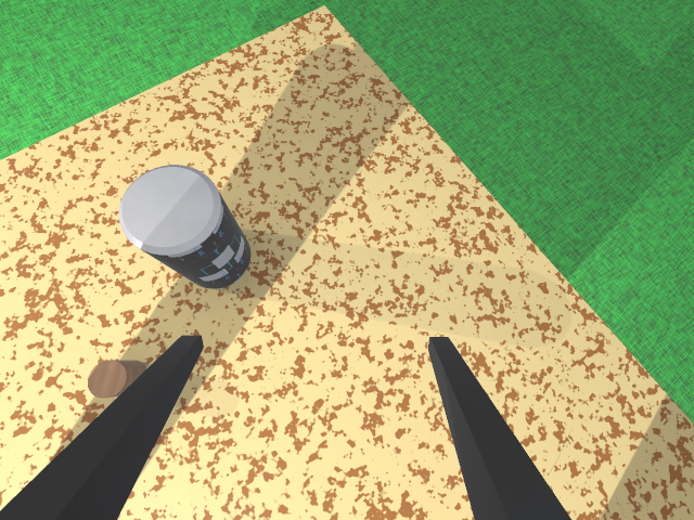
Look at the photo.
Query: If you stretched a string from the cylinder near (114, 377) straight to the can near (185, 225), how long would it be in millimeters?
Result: 148
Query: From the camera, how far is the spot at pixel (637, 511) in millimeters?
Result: 318
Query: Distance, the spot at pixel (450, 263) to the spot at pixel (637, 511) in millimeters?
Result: 277
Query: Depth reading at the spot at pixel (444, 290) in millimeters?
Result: 359
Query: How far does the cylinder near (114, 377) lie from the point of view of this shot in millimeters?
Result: 278
